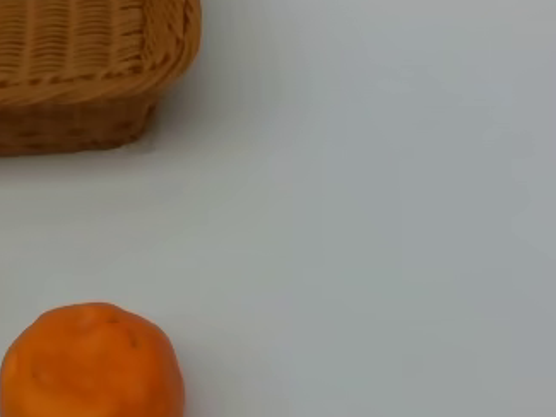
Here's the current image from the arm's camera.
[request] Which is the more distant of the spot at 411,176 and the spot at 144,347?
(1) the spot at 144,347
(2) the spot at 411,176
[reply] (2) the spot at 411,176
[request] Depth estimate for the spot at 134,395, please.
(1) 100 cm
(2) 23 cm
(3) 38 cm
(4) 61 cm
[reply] (3) 38 cm
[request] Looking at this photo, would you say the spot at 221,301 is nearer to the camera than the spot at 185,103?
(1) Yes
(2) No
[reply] (1) Yes
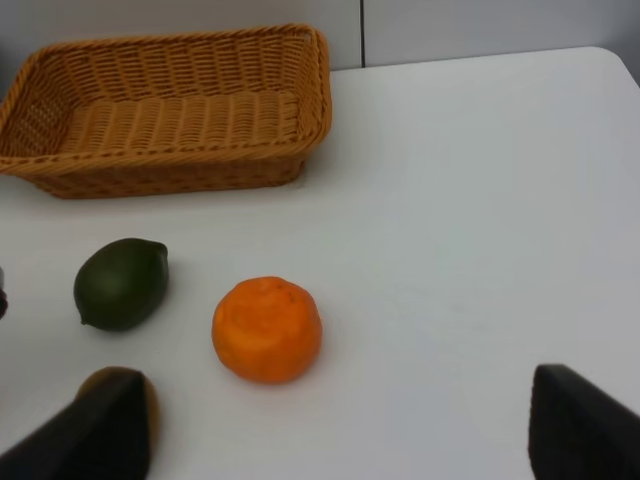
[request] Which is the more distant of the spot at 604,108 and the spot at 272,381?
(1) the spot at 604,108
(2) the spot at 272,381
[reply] (1) the spot at 604,108
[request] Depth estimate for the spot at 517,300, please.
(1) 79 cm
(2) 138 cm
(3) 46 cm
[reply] (3) 46 cm
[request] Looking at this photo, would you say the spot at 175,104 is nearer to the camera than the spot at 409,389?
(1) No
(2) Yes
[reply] (1) No
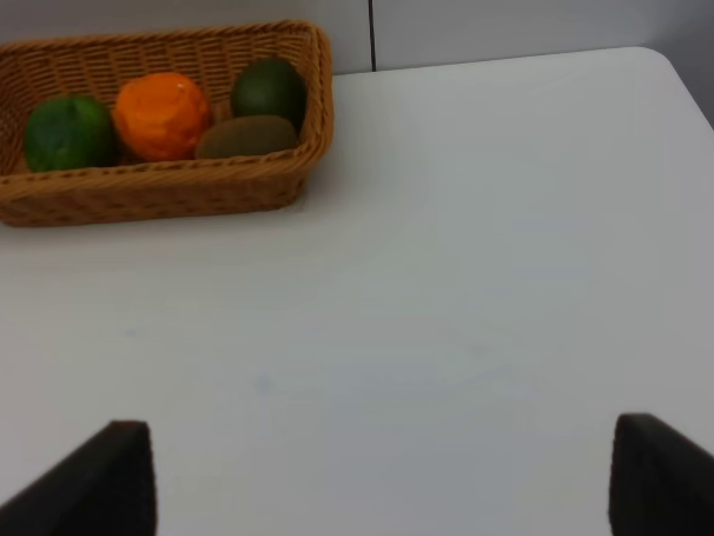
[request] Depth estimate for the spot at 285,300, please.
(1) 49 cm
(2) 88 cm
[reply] (1) 49 cm
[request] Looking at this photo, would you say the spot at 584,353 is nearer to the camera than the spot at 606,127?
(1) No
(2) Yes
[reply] (2) Yes
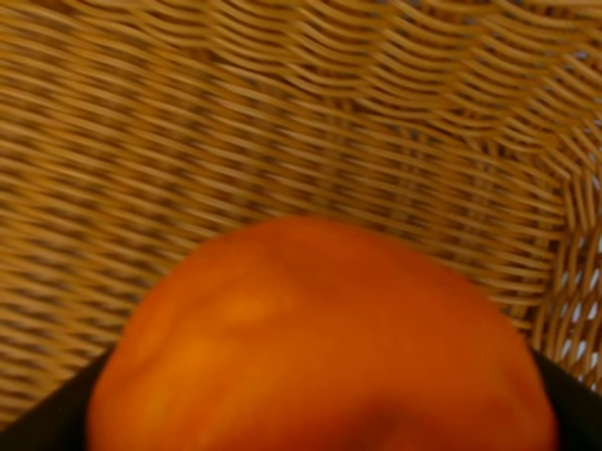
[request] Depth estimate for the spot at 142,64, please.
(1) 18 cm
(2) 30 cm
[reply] (1) 18 cm
